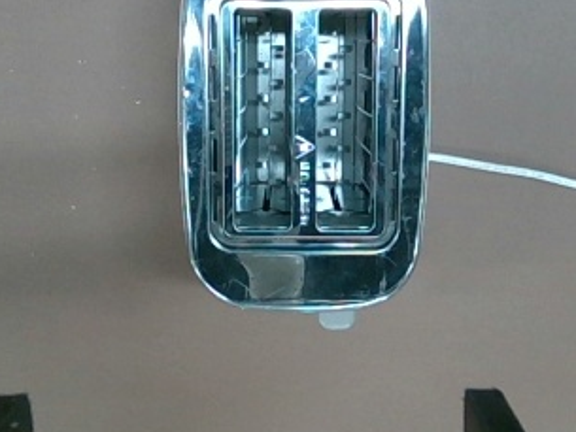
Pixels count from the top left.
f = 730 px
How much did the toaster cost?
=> Can't tell from the photo.
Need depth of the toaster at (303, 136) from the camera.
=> about 45.4 centimetres
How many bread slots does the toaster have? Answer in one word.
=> Two
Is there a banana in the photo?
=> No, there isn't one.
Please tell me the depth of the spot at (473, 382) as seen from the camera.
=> about 68.3 centimetres
